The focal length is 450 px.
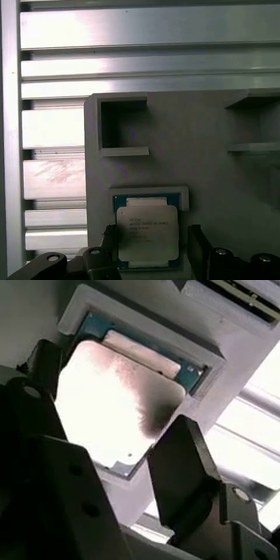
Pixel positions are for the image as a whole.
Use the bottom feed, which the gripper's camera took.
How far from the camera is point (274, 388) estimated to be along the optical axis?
18.7 centimetres

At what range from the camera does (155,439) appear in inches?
6.62

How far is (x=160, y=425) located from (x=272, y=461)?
0.069 meters

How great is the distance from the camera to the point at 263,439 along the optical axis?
20.0cm

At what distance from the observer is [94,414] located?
6.29 inches

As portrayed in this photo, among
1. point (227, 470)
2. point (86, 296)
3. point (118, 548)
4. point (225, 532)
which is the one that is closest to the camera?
point (118, 548)

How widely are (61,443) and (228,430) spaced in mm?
115

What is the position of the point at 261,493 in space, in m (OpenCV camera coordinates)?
(0.056, 0.034, 0.218)

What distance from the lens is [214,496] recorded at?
5.06 inches

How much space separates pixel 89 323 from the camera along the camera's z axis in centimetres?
14.6

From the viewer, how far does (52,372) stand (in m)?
0.132

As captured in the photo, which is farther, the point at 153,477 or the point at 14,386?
the point at 153,477

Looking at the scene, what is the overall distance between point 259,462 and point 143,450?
64 millimetres

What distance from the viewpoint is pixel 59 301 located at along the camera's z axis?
154 millimetres

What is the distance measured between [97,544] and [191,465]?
7.1cm

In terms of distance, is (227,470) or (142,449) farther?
(227,470)

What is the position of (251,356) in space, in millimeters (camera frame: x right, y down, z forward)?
(40, -24, 171)
